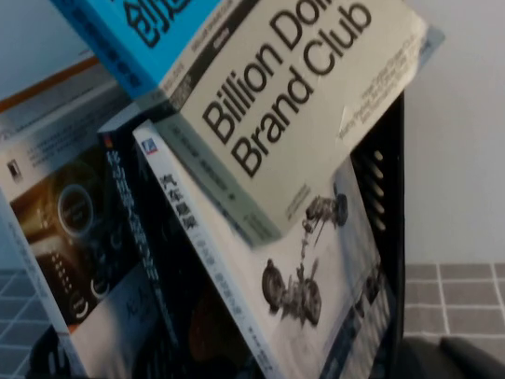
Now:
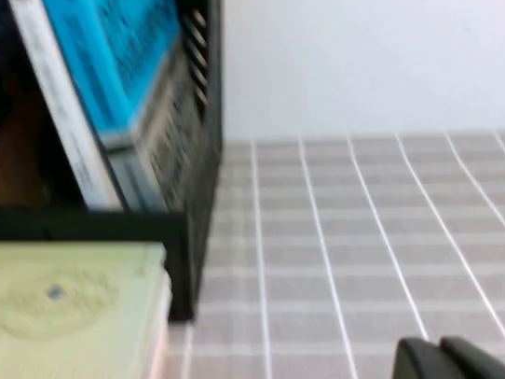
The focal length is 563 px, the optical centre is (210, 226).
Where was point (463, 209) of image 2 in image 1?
out of view
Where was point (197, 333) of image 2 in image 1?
out of view
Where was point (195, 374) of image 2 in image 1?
out of view
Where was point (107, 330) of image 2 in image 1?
out of view
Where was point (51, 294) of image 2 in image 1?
out of view
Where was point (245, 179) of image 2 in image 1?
[433, 316]
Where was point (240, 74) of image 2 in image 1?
[425, 201]
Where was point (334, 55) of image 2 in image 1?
out of view
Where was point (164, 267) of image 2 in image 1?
out of view
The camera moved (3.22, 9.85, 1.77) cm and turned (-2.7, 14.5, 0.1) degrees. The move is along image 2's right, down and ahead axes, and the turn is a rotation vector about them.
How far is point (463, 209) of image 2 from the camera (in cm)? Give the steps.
In image 1: out of view, so can't triangulate
Estimated depth ≈ 48.4 cm
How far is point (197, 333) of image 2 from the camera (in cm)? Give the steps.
In image 1: out of view, so can't triangulate
Estimated depth ≈ 36.1 cm
